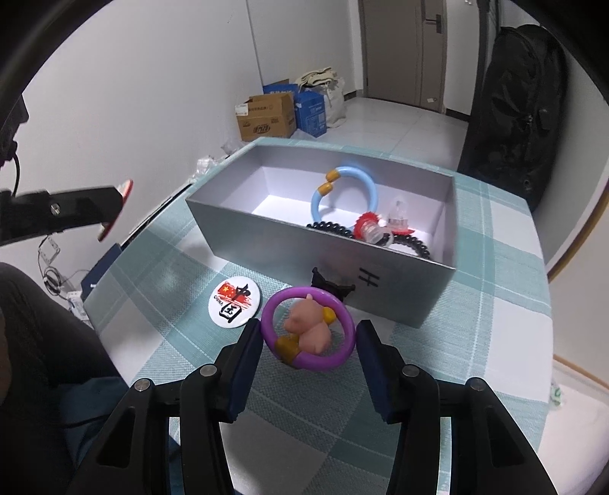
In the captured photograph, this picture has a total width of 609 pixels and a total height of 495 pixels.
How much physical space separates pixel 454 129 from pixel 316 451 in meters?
2.159

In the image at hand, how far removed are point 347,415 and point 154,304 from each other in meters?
0.176

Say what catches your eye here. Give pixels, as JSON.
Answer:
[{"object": "black bead bracelet", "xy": [415, 244]}, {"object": "blue bangle", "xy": [345, 198]}, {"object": "purple ring", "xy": [310, 360]}]

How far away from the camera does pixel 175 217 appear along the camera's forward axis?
0.245 metres

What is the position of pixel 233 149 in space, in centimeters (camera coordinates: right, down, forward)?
(-40.0, -59.2, 106.1)

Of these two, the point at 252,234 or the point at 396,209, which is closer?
the point at 252,234

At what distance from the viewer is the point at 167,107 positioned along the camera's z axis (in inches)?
27.71

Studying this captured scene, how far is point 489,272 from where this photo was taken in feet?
0.521

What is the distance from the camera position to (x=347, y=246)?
0.114 metres

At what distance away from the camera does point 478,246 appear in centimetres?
17.7

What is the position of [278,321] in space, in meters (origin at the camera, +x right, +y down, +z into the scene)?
(-0.022, 0.039, 0.155)

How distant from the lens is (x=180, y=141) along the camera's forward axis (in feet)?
2.804

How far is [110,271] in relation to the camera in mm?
202

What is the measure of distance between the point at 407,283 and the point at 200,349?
0.460 feet

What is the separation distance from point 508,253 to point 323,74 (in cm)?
144.7

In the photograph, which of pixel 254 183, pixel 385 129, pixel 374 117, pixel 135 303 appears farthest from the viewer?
pixel 374 117

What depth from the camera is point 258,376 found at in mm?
131

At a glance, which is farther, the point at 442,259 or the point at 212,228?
the point at 212,228
